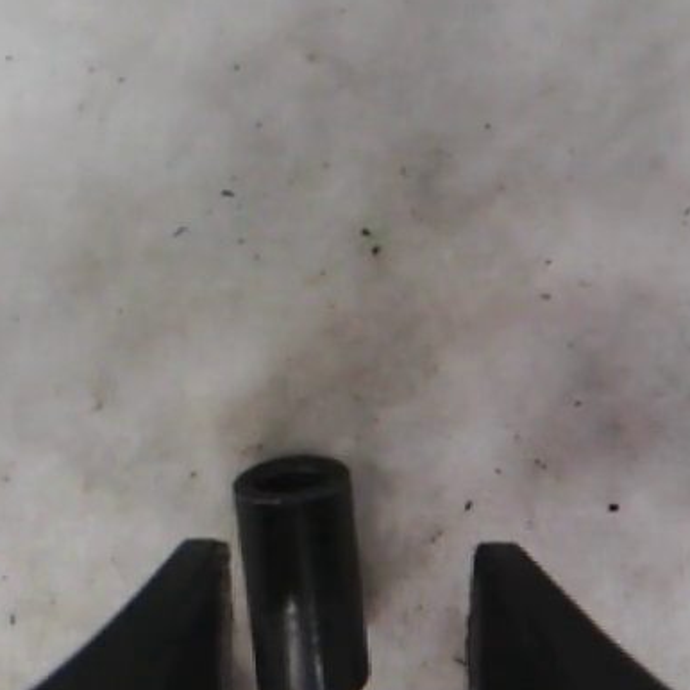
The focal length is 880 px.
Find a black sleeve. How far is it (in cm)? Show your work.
Location: (297, 587)
Opposite edges: (247, 589), (360, 577)
Size in pixels = √((360 − 247)² + (589 − 577)²) = 114 px
Actual size ≈ 1.8 cm
Depth = focal length × actual size / size in pixels = 880 × 1.8 / 114 = 13.9 cm
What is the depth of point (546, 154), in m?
0.134
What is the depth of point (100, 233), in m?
0.134
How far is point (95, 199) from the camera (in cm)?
13.3
